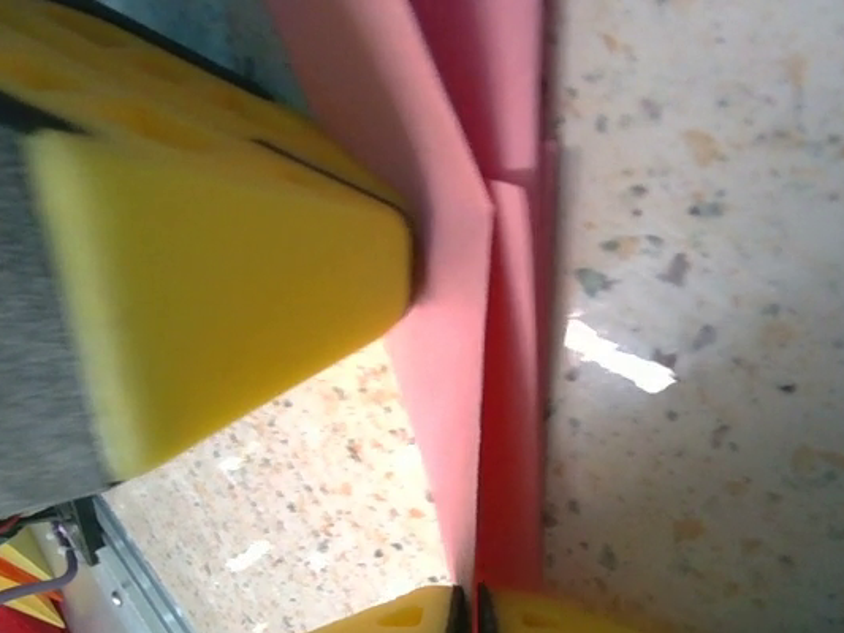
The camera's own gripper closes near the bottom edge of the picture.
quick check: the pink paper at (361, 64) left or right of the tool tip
Left.

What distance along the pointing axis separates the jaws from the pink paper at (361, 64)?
Roughly 21 millimeters.

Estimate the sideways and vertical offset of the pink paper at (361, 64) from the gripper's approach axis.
Left by 14 millimeters, up by 74 millimeters.

